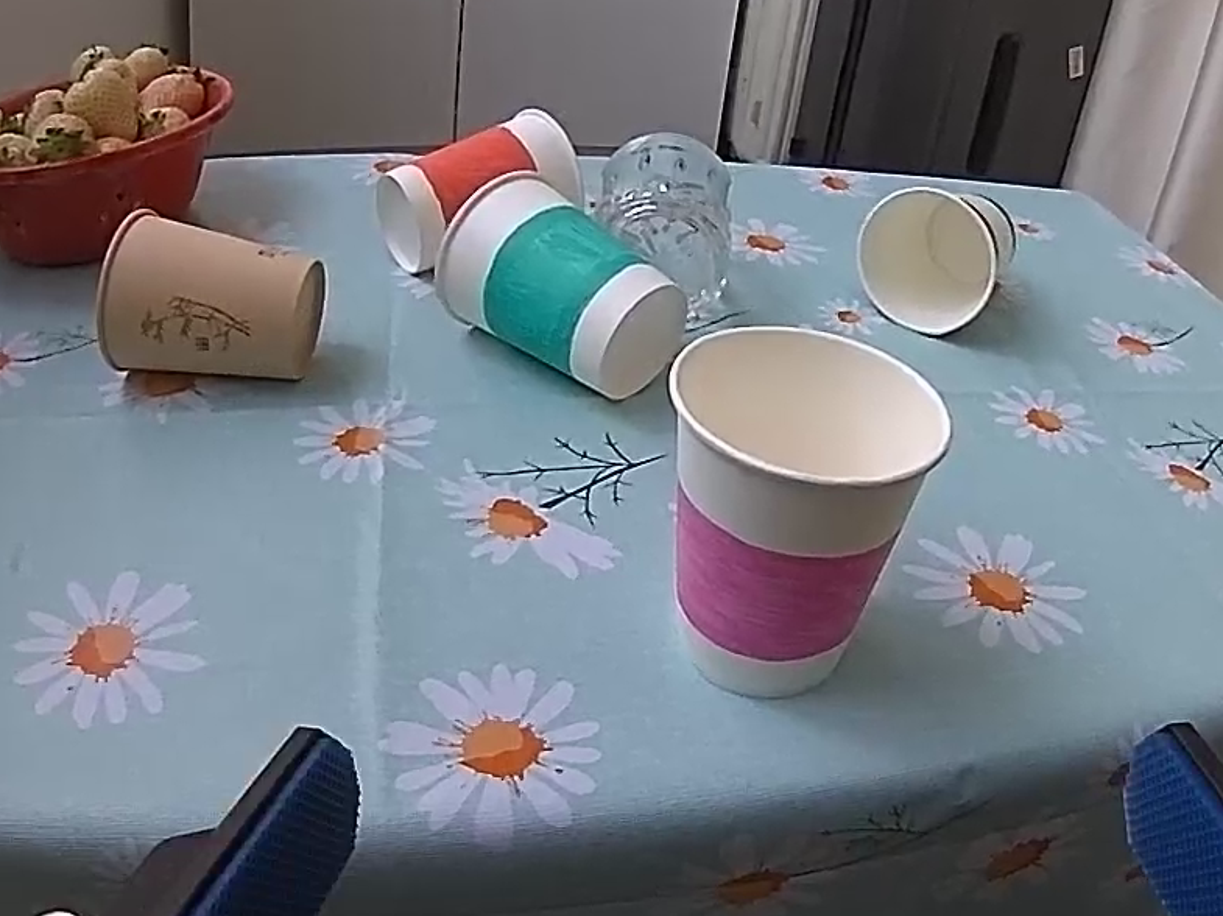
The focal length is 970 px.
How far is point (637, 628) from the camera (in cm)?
30.0
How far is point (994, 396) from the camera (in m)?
0.46
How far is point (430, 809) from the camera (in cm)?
23.2
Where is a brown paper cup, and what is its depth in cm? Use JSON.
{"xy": [184, 296], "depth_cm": 33.0}
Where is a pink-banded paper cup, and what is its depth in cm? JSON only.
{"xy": [800, 570], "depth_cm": 24.7}
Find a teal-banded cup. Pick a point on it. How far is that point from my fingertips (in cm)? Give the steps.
Where the fingertips would meet: at (747, 722), depth ≈ 13.1 cm
Teal-banded cup: at (530, 274), depth ≈ 37.4 cm
Forward = object depth − fingertip depth = 37.4 − 13.1 = 24.3 cm
Right of the fingertips ≈ -8.7 cm
Down from the fingertips ≈ -11.3 cm
Total distance = √(forward² + right² + down²) = √(24.3² + (-8.7)² + (-11.3)²) = 28.2 cm
